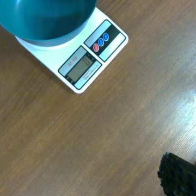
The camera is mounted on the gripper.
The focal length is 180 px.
The side-to-side move that centers the gripper on the bowl at pixel column 42, row 19 is 2.8 inches to the left.
Measured sideways from the fingers, the position of the scale at pixel column 86, row 60 is 0.4 inches to the right.
Counting only the direction the gripper points, the scale at pixel column 86, row 60 is ahead of the jaw tips by 10.4 inches.
In the gripper's own frame, the bowl at pixel column 42, row 19's up/down displacement from the approach line is 2.3 inches up.
